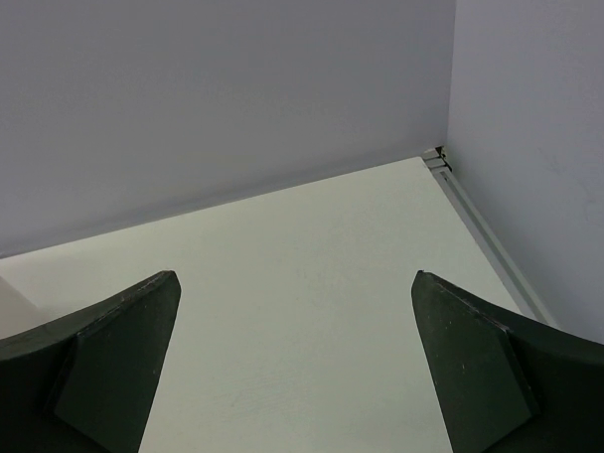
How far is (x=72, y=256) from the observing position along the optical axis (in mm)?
757

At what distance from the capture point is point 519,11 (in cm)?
47.2

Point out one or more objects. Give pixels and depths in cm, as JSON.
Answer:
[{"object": "metal rail", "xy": [485, 231], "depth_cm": 62.6}]

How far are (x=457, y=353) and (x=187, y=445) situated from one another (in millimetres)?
460

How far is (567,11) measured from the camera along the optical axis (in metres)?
0.402

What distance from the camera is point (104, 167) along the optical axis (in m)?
0.725

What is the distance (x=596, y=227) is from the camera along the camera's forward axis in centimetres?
44.3

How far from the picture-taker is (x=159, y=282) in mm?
130

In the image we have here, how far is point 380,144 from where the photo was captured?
76.7cm

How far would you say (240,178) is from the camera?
30.80 inches

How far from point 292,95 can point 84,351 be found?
64.1 centimetres

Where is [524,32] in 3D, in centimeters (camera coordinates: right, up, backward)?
(26.7, 23.4, -47.2)

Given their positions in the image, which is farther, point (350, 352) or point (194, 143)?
point (194, 143)

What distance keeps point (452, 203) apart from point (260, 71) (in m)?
0.389

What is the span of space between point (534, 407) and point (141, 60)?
0.667m

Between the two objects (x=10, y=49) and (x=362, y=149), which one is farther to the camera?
(x=362, y=149)

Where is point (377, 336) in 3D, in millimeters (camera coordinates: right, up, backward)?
(98, -144, -515)

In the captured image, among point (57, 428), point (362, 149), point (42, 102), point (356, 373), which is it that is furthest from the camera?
point (362, 149)
